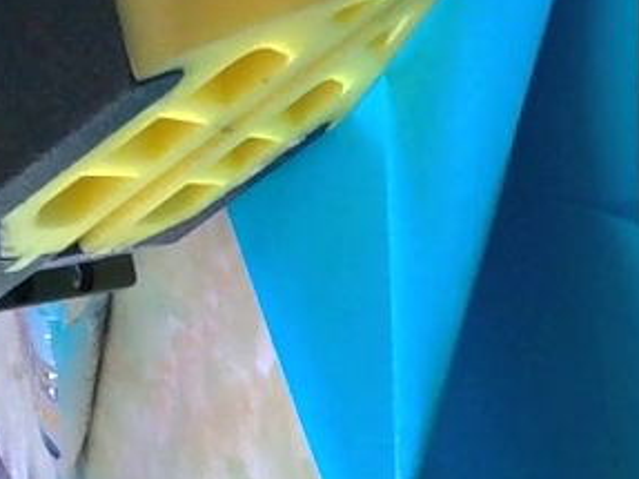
Operator: Find the distance between the blue paper at (499, 299) and the camera.
Robot: 3.7 inches
Operator: Camera distance of the point at (210, 406)?
Robot: 7.8 inches
Operator: Find the distance between the blue paper at (499, 299) and the point at (482, 121).
Robot: 0.8 inches
Operator: distance camera the point at (482, 121)
Robot: 3.6 inches
Operator: Tell me how far into the scene the point at (455, 315) sits, measured from the camera.
Robot: 3.7 inches
Operator: Which of the two, the point at (457, 34) or the point at (297, 119), is further from the camera?
Robot: the point at (297, 119)
Operator: How far are the point at (210, 406) and the point at (297, 119) from each other?
Robot: 3.9 inches
